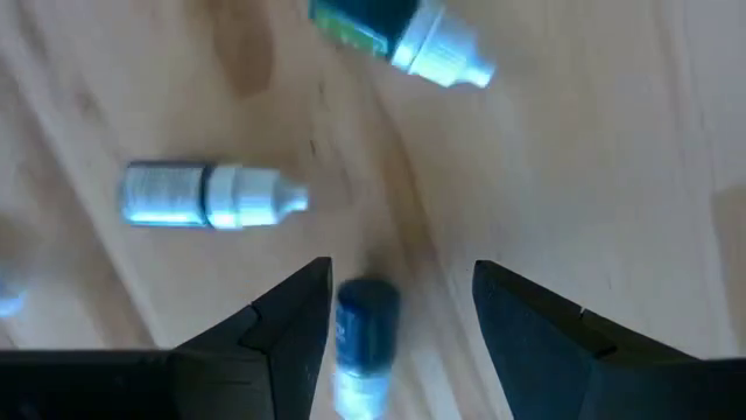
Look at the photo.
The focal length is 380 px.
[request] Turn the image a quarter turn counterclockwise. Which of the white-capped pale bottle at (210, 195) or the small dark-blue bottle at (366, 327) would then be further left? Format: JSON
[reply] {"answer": "the white-capped pale bottle"}
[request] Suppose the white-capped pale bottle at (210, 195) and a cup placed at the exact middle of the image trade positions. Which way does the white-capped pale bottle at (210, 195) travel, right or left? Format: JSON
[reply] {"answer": "right"}
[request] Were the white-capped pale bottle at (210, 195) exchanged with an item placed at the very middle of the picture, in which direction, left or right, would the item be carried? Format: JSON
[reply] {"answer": "left"}
